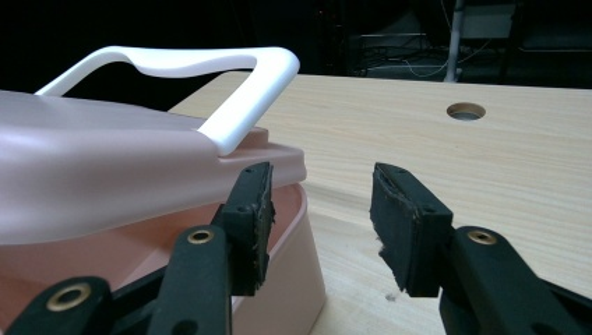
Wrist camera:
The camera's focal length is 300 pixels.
Prompt: Give me the difference in range between the surface at column 527, row 42 and the surface at column 351, row 244, the first being farther. In millimetres, please. Number only.
Response: 713

Prompt: Find the real distance, not the image one, between the surface at column 254, row 106 and the surface at column 351, row 244. In millimetres, please. Number only.
Response: 196

Prompt: Which is closest to the camera between the surface at column 55, row 249 and the surface at column 263, row 158?
Response: surface at column 263, row 158

Prompt: Find the distance between the surface at column 380, row 28 and the camera. In millimetres, please. Number only.
Response: 2183

Prompt: Which is nearest the camera out of the surface at column 254, row 106 and the surface at column 45, row 233?
Response: surface at column 45, row 233

